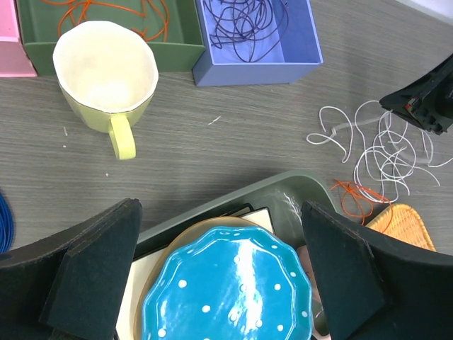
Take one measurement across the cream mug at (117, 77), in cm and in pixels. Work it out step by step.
Actual size ≈ 8.9 cm
Edge pixels: (78, 115), (149, 48)
Size in pixels = √((149 - 78)² + (115 - 48)²) = 98 px
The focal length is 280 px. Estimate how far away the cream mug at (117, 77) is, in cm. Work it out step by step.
Distance from the camera = focal length × actual size / size in pixels = 280 × 8.9 / 98 = 25.4 cm
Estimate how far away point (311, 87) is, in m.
0.47
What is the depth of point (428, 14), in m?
0.63
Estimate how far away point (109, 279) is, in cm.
10.8
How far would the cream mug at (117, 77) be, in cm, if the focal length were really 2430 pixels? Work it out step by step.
Distance from the camera = focal length × actual size / size in pixels = 2430 × 8.9 / 98 = 220.7 cm
